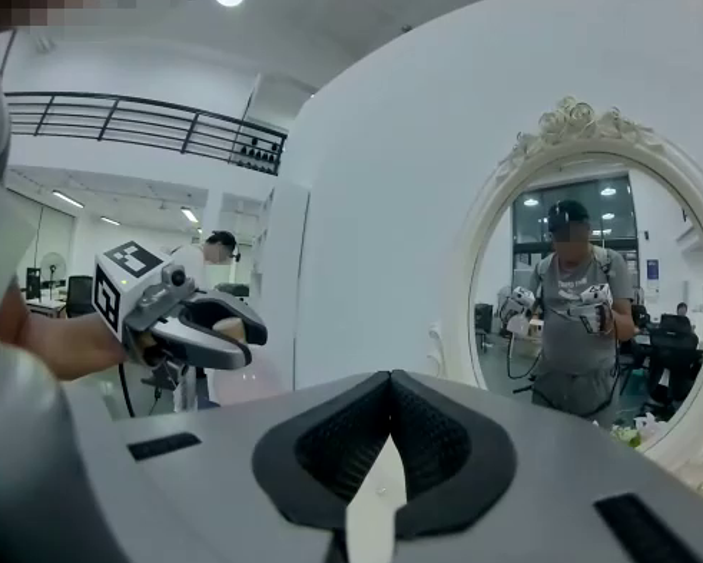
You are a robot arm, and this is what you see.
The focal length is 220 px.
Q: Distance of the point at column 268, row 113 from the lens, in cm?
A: about 383.0cm
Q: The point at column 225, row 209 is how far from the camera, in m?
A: about 3.275m
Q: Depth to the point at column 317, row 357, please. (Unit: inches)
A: about 45.3in
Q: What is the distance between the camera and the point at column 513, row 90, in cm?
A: about 28.8cm
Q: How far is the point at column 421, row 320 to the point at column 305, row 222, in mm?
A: about 1204mm
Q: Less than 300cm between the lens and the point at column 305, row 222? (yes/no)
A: yes
